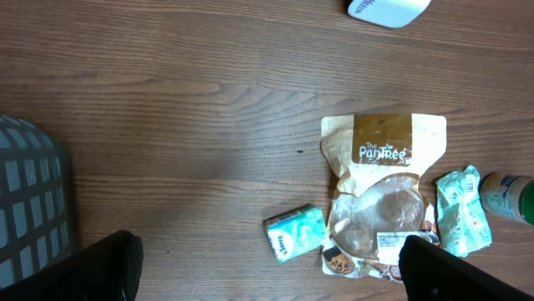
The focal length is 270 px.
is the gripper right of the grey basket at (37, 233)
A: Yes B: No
A: Yes
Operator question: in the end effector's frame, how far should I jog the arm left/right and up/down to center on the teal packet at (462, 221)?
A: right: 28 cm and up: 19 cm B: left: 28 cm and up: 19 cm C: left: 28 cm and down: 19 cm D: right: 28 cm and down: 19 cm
D: right: 28 cm and down: 19 cm
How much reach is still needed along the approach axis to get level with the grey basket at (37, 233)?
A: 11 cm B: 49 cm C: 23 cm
A: 11 cm
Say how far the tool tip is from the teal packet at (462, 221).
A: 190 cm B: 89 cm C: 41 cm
C: 41 cm
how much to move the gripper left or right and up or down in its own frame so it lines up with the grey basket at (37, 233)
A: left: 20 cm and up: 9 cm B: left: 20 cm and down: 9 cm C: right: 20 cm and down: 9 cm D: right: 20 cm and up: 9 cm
B: left: 20 cm and down: 9 cm
